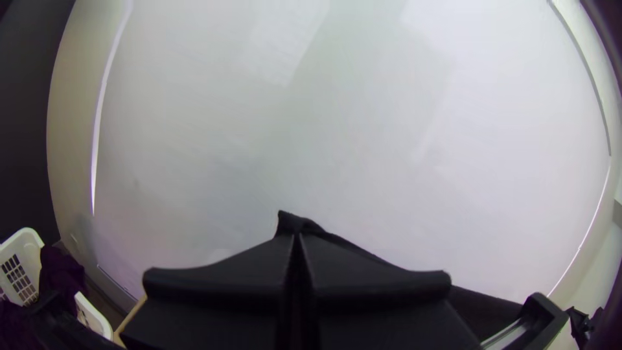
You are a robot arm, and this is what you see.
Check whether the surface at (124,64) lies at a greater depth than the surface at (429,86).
yes
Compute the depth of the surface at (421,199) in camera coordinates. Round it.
I'd estimate 36cm.
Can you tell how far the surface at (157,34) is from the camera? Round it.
I'd estimate 33cm.
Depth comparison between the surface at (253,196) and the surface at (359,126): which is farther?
It would be the surface at (253,196).
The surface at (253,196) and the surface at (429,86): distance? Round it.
roughly 37cm
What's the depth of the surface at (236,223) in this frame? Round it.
Estimated at 42cm.
